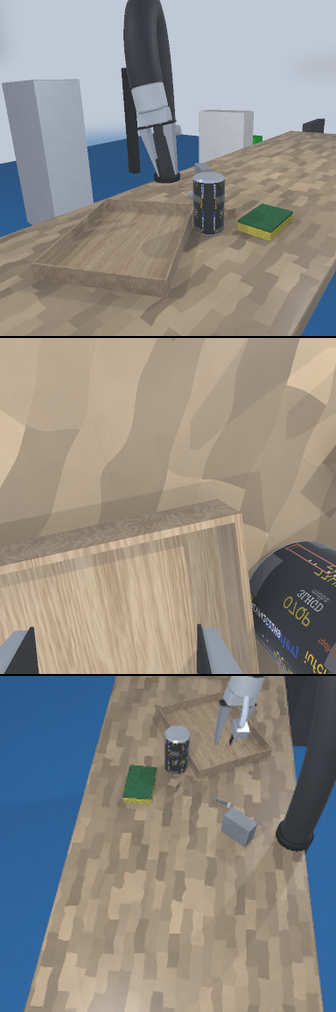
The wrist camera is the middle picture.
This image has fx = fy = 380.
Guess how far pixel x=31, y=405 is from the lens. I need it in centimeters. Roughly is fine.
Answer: 17 cm
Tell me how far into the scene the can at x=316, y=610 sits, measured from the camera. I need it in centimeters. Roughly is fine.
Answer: 16 cm
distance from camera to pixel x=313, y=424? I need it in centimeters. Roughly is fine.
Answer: 20 cm
